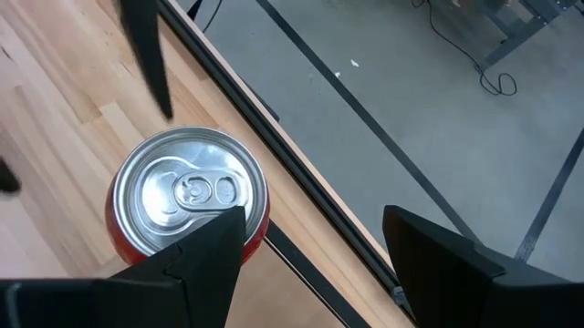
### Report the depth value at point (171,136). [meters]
0.12 m.

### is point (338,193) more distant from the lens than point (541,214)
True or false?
False.

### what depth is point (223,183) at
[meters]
0.12 m.

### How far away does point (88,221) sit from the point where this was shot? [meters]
0.33 m.

